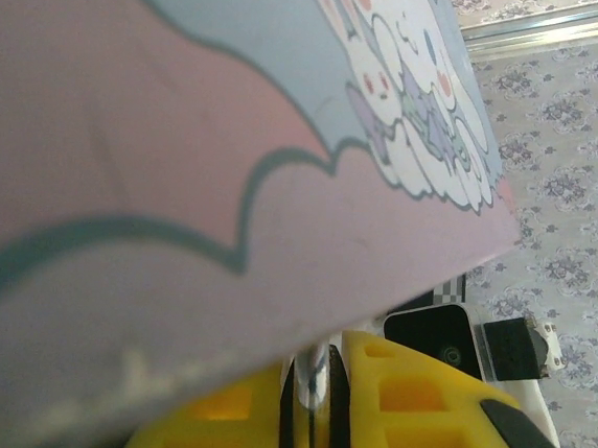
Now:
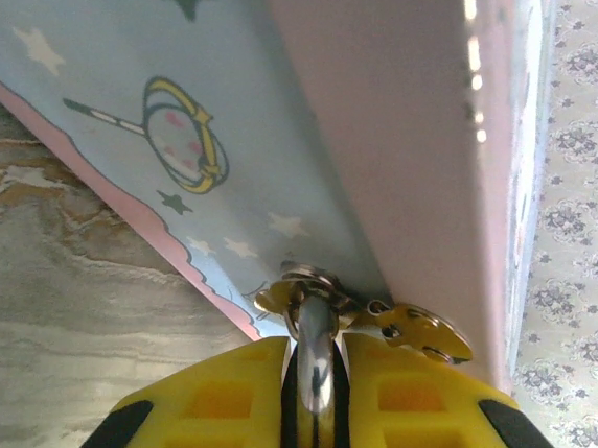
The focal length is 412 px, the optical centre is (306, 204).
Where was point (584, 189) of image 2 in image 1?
[528, 275]
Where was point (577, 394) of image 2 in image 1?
out of view
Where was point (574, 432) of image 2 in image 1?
out of view
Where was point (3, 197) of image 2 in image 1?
out of view
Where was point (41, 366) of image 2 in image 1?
out of view
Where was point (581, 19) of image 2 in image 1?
[503, 112]
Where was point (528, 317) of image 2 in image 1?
hidden
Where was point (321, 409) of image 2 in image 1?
moved
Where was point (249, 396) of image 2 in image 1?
on the gripper
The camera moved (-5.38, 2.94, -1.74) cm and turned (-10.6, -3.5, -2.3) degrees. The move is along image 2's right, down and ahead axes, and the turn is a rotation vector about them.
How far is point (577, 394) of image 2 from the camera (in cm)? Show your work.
In image 1: out of view, so can't triangulate
Estimated depth ≈ 55.4 cm
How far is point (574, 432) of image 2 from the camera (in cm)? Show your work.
In image 1: out of view, so can't triangulate
Estimated depth ≈ 55.2 cm
